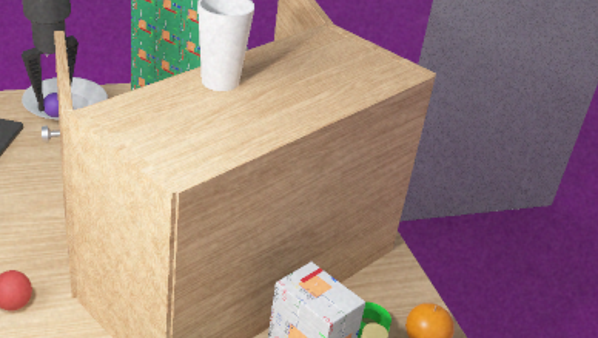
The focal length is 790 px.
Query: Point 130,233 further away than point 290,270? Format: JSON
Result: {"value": false}
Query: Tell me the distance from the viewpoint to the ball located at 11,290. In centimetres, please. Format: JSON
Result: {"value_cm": 106.0}
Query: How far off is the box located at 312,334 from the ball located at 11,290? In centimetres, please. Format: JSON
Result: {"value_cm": 42.0}
